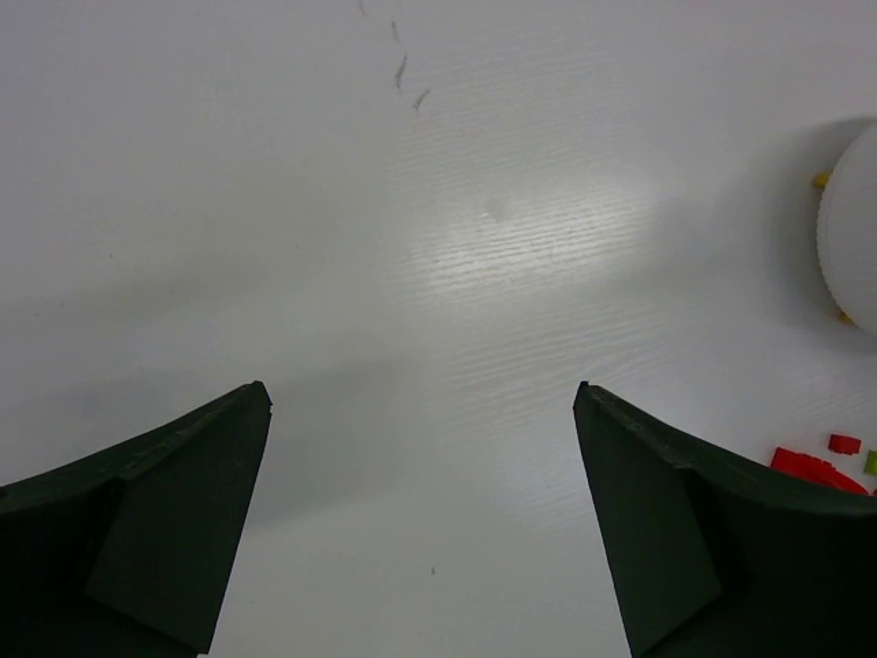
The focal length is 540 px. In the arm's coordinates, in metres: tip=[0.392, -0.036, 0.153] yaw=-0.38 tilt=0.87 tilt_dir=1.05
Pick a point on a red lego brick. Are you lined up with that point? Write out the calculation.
Red lego brick: at (842, 444)
Going straight down, the gripper lands at: (386, 360)
Error right in the picture ≈ 0.294 m
Error up in the picture ≈ -0.061 m
Picture right, in the arm's axes = (cos(yaw), sin(yaw)) = (cos(-0.38), sin(-0.38)) = (0.929, -0.371)
Picture up, in the arm's axes = (-sin(yaw), cos(yaw)) = (0.371, 0.929)
Move = error right * picture right + error up * picture up = 0.294 * (0.929, -0.371) + (-0.061) * (0.371, 0.929) = (0.250, -0.166) m
Target = tip + move = (0.392, -0.036) + (0.250, -0.166) = (0.642, -0.202) m
Length of the move = sqrt(0.250^2 + (-0.166)^2) = 0.300 m
Lined up (within 0.02 m)? 0.300 >= 0.02, so no
